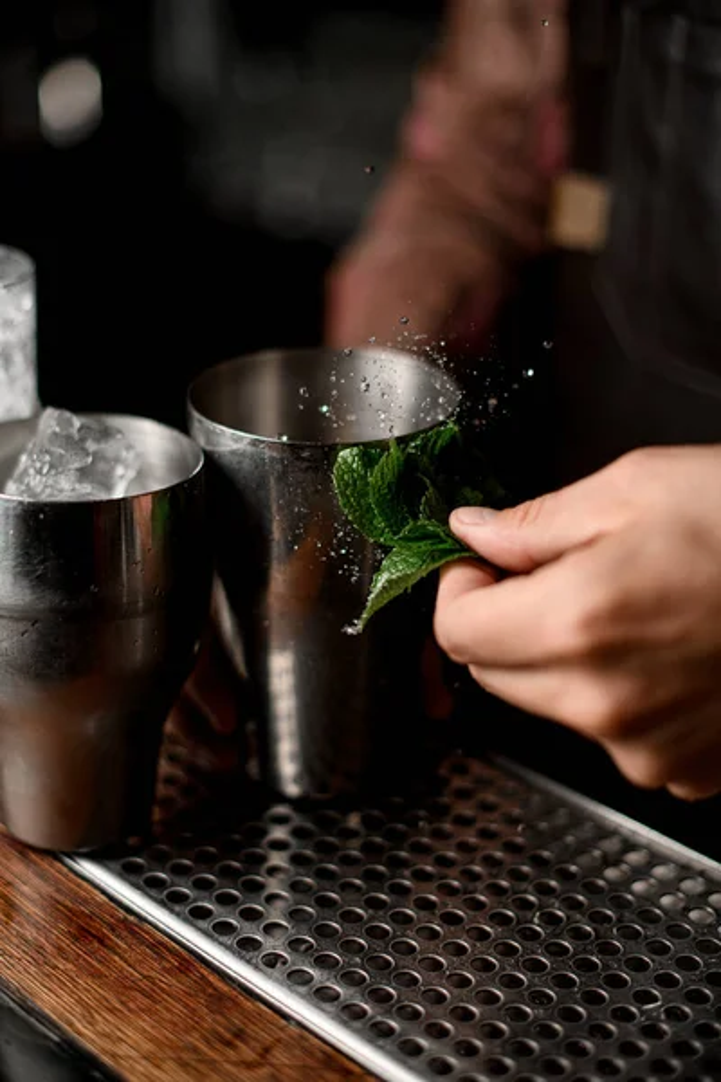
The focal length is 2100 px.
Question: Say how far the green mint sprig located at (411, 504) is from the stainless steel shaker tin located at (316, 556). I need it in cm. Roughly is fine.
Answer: Somewhere around 4 centimeters.

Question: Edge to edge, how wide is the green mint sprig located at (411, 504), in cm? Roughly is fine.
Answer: 5 centimeters, roughly.

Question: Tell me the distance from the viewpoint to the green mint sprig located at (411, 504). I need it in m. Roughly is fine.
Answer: 0.68 meters from the camera.

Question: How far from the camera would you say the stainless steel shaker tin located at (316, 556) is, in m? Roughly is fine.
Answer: 0.70 meters or so.

